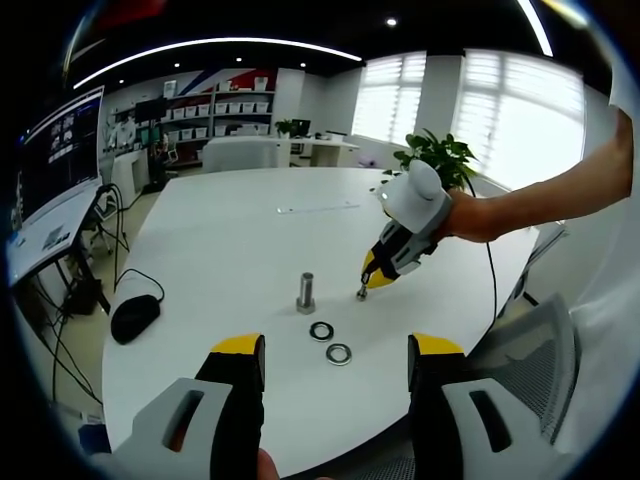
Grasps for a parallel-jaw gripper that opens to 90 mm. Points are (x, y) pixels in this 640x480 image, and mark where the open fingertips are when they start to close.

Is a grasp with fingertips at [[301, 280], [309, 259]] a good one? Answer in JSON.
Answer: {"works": false, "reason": "misses"}

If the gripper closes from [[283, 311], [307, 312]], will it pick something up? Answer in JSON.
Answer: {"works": false, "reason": "misses"}

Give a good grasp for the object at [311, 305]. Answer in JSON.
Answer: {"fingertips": [[287, 288], [325, 293]]}

